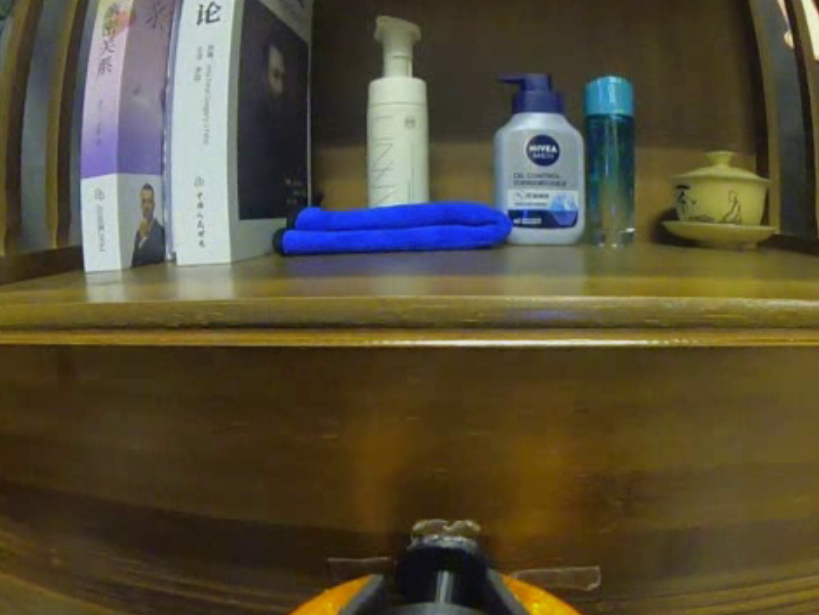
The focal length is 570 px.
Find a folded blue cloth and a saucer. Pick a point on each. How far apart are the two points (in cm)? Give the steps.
Folded blue cloth: pixel (395, 228), depth ≈ 32.6 cm
Saucer: pixel (722, 233), depth ≈ 37.1 cm
Gap across the image ≈ 22.8 cm
Depth gap = 37.1 − 32.6 = 4.5 cm
Distance = √(gap across the image² + depth gap²) = √(22.8² + 4.5²) = 23.2 cm
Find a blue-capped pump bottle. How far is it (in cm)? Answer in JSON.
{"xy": [538, 163], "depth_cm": 35.4}
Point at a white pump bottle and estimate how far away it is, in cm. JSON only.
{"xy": [397, 119], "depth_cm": 35.7}
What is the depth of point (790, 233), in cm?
41.1
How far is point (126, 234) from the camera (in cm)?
28.6
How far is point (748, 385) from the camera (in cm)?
14.5
